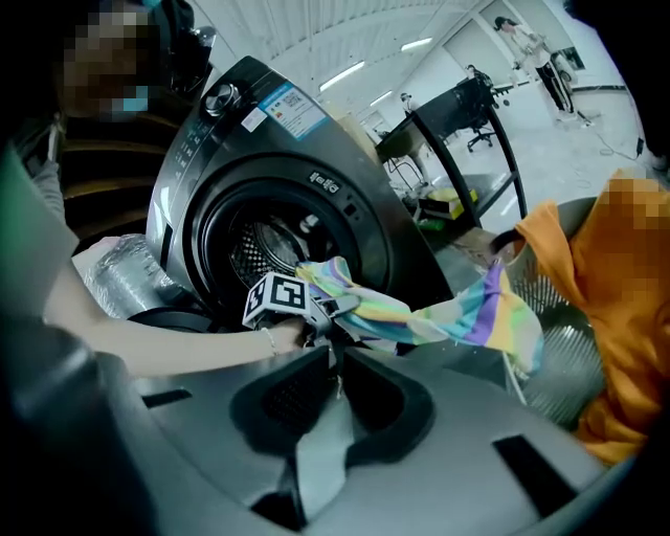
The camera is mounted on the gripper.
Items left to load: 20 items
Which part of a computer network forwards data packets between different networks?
A router
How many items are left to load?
20 items
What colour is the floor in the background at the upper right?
White or pale grey
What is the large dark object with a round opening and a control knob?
A washing machine
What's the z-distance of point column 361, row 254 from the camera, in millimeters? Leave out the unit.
310
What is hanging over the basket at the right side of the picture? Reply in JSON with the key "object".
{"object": "cloth"}
